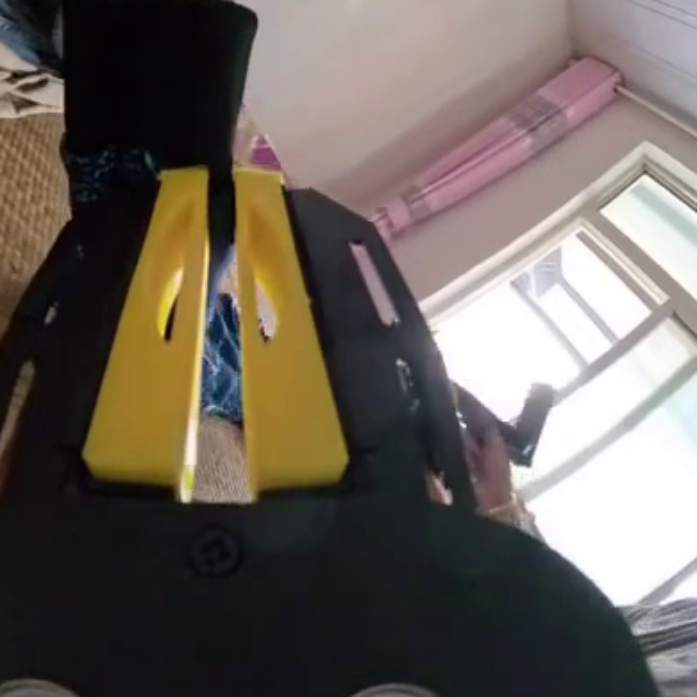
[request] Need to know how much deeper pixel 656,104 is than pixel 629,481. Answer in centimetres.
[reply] Relative to the camera, pixel 656,104 is deeper than pixel 629,481 by 47 centimeters.
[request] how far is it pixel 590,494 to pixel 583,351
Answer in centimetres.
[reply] Pixel 583,351 lies at a distance from pixel 590,494 of about 72 centimeters.
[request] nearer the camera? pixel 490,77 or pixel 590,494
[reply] The nearer to the camera, of pixel 490,77 and pixel 590,494, is pixel 590,494.
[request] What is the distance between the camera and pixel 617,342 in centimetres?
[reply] The camera sees pixel 617,342 at a depth of 250 centimeters.
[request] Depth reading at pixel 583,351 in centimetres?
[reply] Pixel 583,351 sits 259 centimeters from the camera.
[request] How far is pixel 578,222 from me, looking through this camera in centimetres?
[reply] The distance between the lens and pixel 578,222 is 281 centimeters.
